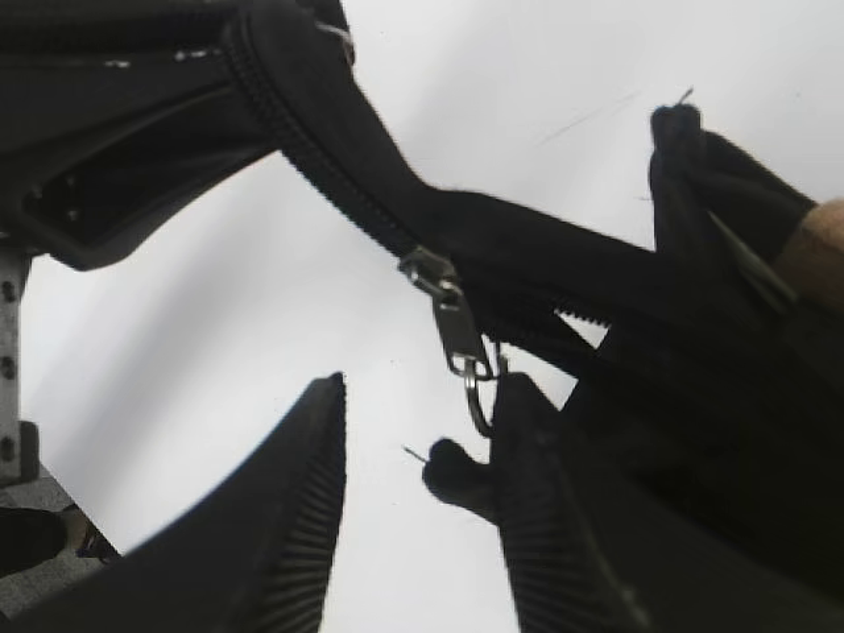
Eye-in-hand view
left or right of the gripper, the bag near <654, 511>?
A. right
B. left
A. right
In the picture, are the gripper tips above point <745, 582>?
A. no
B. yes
B. yes
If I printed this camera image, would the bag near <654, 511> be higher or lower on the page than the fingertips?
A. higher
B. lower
B. lower
